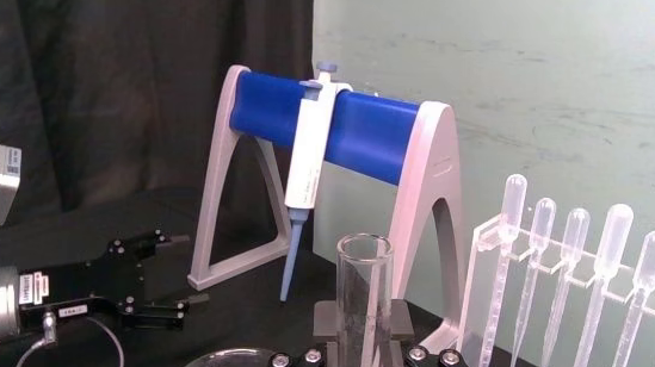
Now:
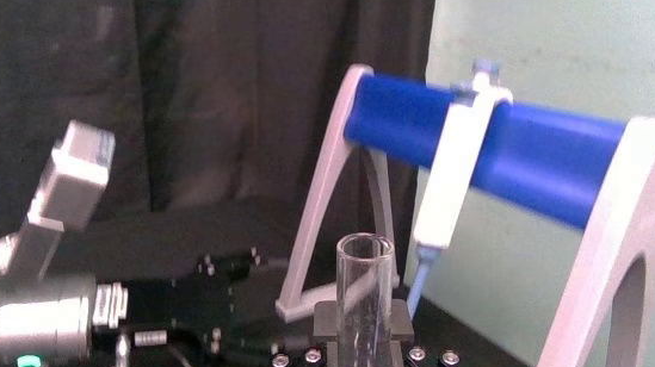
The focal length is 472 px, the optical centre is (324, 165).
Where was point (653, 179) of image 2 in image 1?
[437, 145]
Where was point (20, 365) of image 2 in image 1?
out of view
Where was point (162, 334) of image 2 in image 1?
[83, 307]
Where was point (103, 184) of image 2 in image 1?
[16, 188]
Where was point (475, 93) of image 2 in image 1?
[319, 88]
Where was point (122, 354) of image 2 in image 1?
[49, 326]
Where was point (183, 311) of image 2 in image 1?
[99, 286]
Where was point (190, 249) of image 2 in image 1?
[104, 238]
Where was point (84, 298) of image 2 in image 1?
[9, 286]
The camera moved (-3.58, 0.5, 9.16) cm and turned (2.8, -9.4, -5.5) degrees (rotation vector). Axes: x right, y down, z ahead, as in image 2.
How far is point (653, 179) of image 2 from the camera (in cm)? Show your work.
In image 1: (437, 145)
Lens distortion: small
Corrected for the turn = (437, 145) rotated by (-2.8, 9.4, 5.5) degrees = (523, 183)
Shift in x = 523 - 653 = -130 px
Pixels from centre = 523 - 324 = 199 px
Depth = (focal length × move right - pixels from centre × move ahead) / shift = (472 × (-3.58) - 199 × 9.16) / (-130) = (-1689.76 - 1822.84) / (-130) = -3512.6 / (-130) = 27.0 cm
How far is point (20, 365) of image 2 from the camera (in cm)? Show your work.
In image 1: out of view, so can't triangulate
Depth by eye ≈ 29.9 cm
